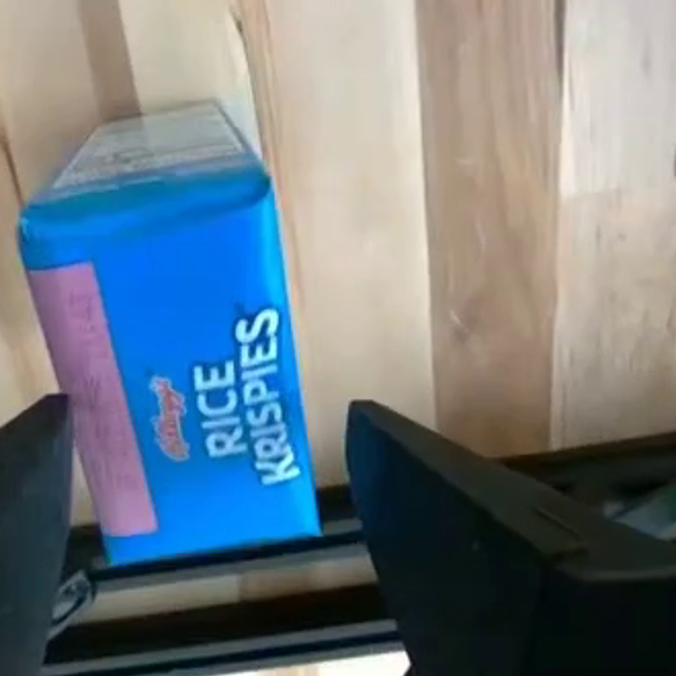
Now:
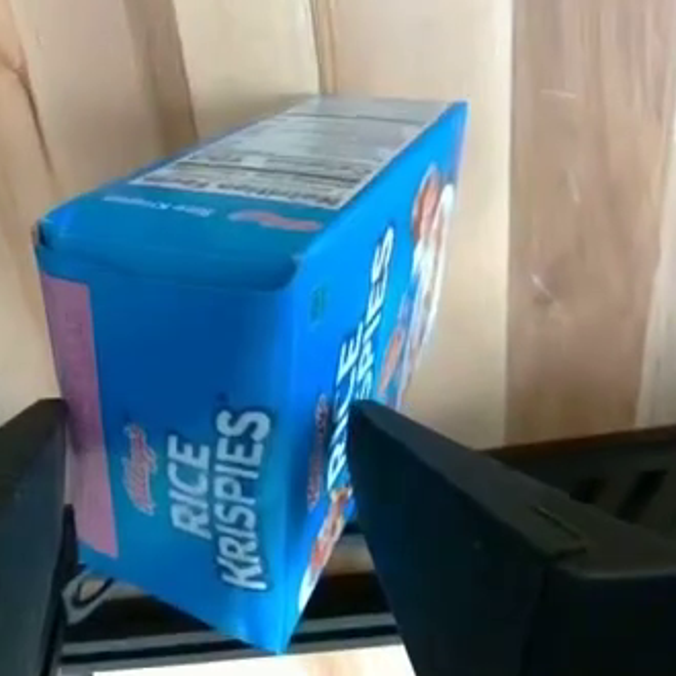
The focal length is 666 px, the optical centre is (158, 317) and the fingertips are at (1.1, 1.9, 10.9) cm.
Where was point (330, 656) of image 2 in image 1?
[292, 670]
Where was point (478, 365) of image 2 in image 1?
[410, 396]
